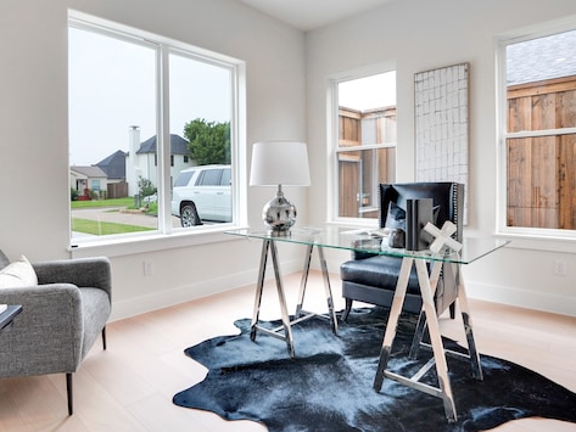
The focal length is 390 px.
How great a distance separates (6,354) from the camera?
1698mm

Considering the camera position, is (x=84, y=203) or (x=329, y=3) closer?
(x=84, y=203)

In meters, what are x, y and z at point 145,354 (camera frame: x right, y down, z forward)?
(-0.90, 0.87, 2.42)

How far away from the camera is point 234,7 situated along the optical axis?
3.82 meters

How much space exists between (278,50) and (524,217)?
9.75 ft

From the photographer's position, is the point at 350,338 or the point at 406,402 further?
the point at 350,338

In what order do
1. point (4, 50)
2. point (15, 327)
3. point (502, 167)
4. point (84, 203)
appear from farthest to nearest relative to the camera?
point (502, 167) > point (84, 203) > point (4, 50) > point (15, 327)

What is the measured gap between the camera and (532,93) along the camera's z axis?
3407 millimetres

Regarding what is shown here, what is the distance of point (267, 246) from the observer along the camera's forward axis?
2542mm

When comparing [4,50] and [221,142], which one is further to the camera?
[221,142]

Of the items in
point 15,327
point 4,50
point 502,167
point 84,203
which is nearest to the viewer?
point 15,327

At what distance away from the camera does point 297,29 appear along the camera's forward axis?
181 inches

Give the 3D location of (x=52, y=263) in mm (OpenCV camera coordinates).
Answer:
(-1426, 288, 2271)

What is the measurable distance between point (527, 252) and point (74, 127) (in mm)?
3801

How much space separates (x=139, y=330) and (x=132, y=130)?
162 centimetres

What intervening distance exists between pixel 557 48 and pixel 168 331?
12.5 ft

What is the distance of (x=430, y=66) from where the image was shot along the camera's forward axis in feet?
12.5

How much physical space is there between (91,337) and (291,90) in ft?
11.4

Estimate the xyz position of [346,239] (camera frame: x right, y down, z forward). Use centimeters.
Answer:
(34, 13, 234)

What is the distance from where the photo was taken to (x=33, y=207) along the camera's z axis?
2508 mm

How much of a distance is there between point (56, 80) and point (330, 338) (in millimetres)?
2591

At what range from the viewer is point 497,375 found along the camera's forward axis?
7.37ft

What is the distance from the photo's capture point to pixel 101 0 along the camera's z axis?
2.80 metres
